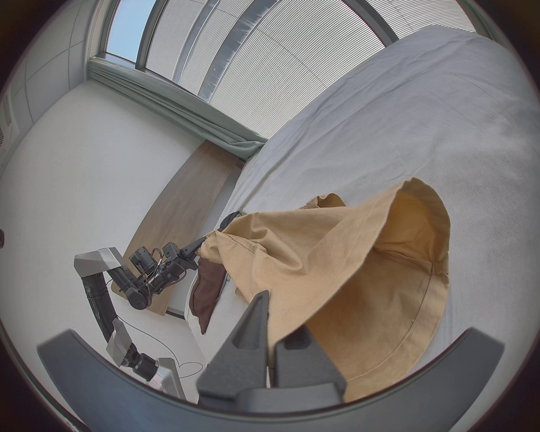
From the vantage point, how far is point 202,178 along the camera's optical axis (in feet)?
3.776

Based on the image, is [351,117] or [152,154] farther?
[152,154]

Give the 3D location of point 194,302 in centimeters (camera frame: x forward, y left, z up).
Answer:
(52.1, 31.8, -36.6)

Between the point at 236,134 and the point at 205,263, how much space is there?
1120 millimetres

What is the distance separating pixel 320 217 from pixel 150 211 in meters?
1.121

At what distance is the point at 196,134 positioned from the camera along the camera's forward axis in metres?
1.202

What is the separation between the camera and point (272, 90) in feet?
2.961

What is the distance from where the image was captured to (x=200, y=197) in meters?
1.095

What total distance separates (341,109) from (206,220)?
3.589ft

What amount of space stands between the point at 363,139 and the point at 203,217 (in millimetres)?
1077

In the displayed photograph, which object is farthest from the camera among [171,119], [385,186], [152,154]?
[171,119]

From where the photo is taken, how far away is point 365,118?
297 mm

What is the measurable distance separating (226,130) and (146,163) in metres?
0.747

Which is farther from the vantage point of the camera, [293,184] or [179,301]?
[179,301]

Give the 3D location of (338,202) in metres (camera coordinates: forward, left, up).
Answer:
(0.213, -0.106, 0.020)

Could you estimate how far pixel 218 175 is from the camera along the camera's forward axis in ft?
4.104

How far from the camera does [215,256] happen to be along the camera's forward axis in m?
0.321

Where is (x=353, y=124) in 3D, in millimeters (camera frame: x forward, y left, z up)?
(331, -231, 255)

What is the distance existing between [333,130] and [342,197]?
0.282 m

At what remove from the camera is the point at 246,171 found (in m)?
1.153

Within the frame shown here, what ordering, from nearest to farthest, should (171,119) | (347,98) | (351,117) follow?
(351,117)
(347,98)
(171,119)

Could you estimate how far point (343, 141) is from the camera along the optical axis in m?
0.331

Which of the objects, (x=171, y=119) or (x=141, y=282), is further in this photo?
(x=171, y=119)
